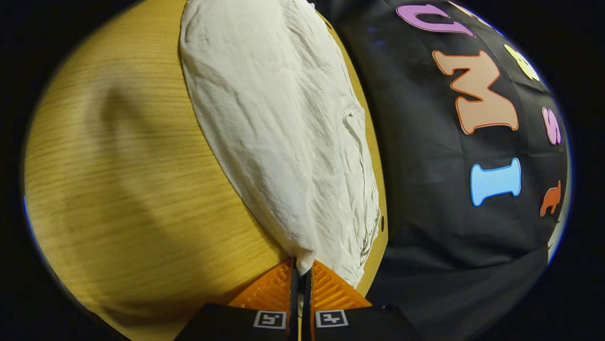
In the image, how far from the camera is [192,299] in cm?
5.5

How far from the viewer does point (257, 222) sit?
0.104 m

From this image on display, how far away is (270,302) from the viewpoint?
0.219ft

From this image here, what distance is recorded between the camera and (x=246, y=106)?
0.095 metres

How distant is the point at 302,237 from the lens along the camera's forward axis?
0.116 metres

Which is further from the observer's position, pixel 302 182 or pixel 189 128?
pixel 302 182

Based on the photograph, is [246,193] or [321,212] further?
[321,212]

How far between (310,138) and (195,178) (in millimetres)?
102

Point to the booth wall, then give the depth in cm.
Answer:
(435, 200), 54.2 cm

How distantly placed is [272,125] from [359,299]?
0.126m

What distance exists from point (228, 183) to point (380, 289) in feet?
2.774

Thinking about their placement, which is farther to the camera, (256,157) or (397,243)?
(397,243)

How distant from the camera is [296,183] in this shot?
0.121m

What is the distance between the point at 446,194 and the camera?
0.516 meters

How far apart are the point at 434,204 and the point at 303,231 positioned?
25.91 inches

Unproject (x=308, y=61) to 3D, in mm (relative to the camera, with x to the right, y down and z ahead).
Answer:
(7, -132, 164)

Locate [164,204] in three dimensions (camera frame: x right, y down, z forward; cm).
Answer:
(-5.8, 1.5, 6.0)

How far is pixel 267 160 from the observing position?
0.103 meters
